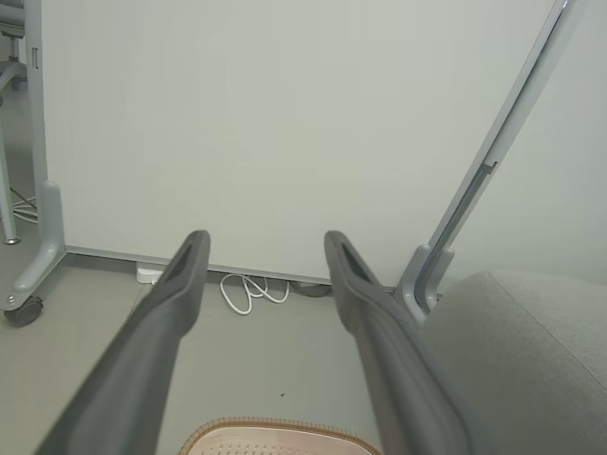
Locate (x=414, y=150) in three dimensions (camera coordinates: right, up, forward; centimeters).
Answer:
(25.8, 18.1, 73.8)

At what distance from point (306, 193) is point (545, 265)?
2.704 feet

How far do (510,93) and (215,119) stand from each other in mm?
655

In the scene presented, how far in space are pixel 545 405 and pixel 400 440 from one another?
536 mm

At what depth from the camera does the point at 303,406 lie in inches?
24.62

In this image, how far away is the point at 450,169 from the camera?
781mm

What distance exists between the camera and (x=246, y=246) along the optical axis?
2.593ft

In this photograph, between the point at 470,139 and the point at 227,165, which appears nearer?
the point at 227,165

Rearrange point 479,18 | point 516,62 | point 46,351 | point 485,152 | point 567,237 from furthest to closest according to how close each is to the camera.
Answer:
point 567,237 → point 485,152 → point 516,62 → point 479,18 → point 46,351

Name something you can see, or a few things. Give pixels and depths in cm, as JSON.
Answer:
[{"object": "seat", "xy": [556, 354], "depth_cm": 46.1}]

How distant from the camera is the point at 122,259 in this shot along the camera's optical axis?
744 mm

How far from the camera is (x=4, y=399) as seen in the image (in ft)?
1.511

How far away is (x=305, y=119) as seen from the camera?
0.653 meters

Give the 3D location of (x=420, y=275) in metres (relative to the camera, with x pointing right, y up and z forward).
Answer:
(0.343, -0.140, 0.946)

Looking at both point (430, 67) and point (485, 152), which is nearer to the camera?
point (430, 67)

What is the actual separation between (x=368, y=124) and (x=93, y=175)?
2.015ft

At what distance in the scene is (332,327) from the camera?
0.841 meters

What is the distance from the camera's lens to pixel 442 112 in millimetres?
702
